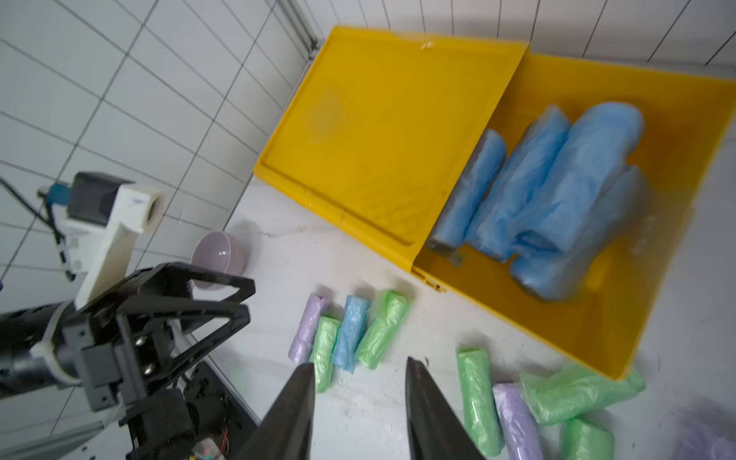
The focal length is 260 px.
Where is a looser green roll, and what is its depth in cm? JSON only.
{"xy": [473, 363], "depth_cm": 32.1}
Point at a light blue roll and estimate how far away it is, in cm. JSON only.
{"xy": [489, 235], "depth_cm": 19.9}
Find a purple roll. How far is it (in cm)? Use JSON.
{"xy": [303, 344], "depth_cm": 42.2}
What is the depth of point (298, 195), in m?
0.26
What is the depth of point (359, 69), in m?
0.28
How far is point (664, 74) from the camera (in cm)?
16.5
